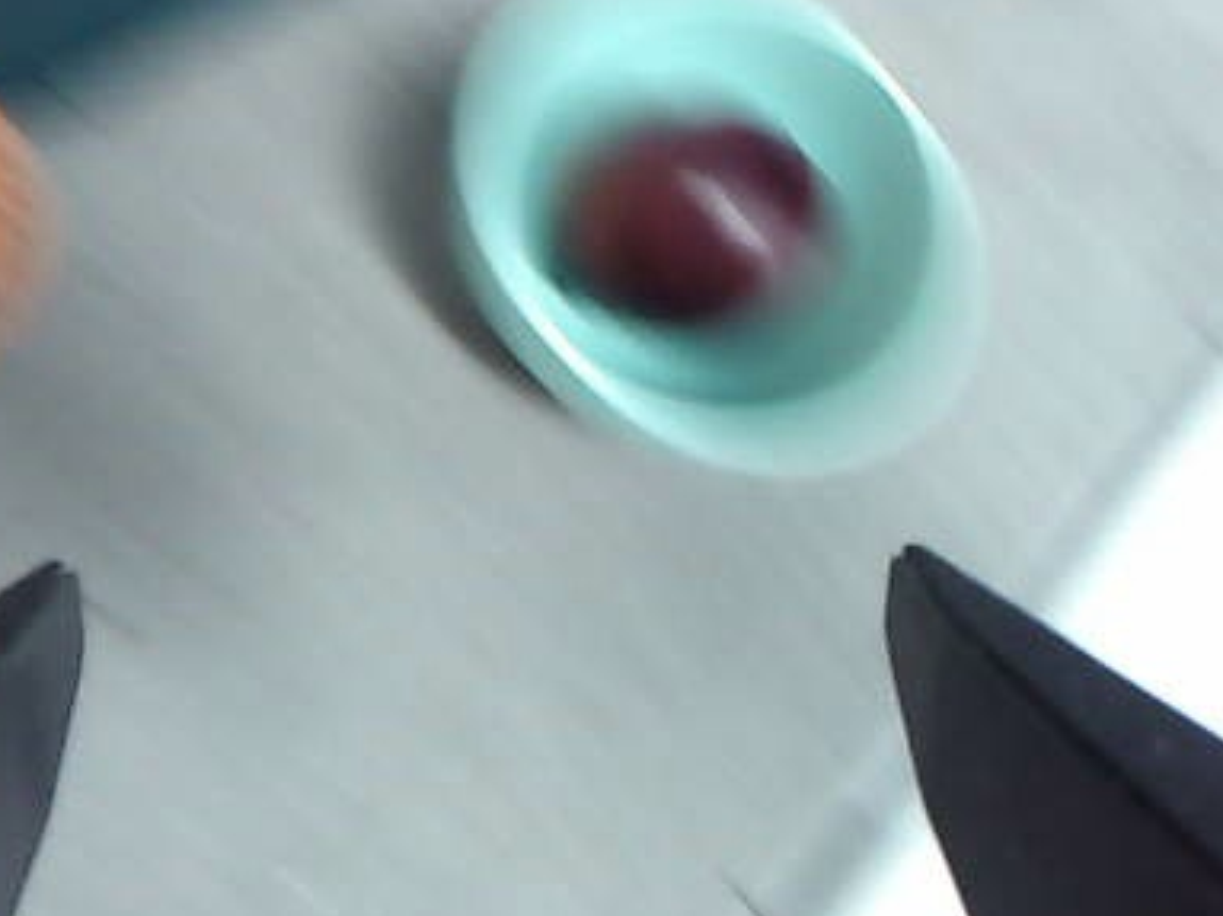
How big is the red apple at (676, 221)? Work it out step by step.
Physical size ≈ 6.2 cm
Endpoints: (563, 221), (825, 221)
Apparent size = 825 - 563 = 262 px
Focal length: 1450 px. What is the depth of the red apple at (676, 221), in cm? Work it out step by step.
Depth = focal length * physical size / apparent size = 1450 * 6.2 / 262 = 34.3 cm
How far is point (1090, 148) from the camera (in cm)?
43.9
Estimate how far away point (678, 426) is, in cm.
32.9
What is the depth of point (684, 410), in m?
0.334
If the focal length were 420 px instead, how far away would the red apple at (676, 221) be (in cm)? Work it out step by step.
Depth = focal length * physical size / apparent size = 420 * 6.2 / 262 = 9.9 cm
